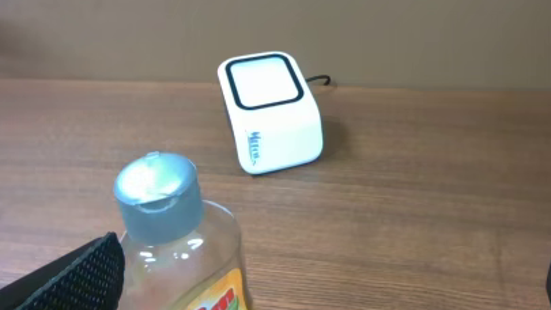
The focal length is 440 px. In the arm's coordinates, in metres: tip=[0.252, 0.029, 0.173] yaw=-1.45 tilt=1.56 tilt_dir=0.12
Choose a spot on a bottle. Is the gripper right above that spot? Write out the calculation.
Bottle: pixel (184, 302)
Where the gripper would land: below the picture
Error right in the picture ≈ -0.065 m
Error up in the picture ≈ 0.055 m
Picture right, in the arm's axes = (cos(yaw), sin(yaw)) = (cos(-1.45), sin(-1.45)) = (0.121, -0.993)
Picture up, in the arm's axes = (-sin(yaw), cos(yaw)) = (0.993, 0.121)
Move = error right * picture right + error up * picture up = -0.065 * (0.121, -0.993) + 0.055 * (0.993, 0.121) = (0.047, 0.071) m
Goal = tip + move = (0.252, 0.029) + (0.047, 0.071) = (0.299, 0.100) m
Length of the move = sqrt(0.047^2 + 0.071^2) = 0.085 m
Lined up (within 0.02 m)? 0.085 >= 0.02, so no
